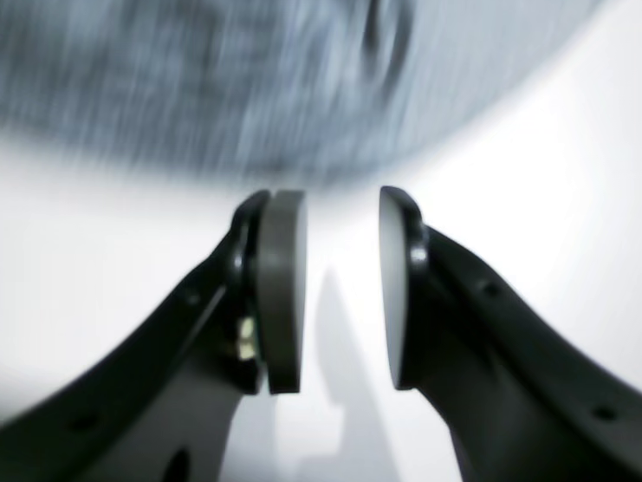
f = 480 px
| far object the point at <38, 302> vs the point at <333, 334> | The point at <333, 334>. |
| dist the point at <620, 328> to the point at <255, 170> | 193 mm. |
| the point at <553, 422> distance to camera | 54 mm. |
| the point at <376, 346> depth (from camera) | 191 mm. |
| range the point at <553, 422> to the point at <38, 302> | 158 mm. |
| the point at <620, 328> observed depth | 230 mm. |
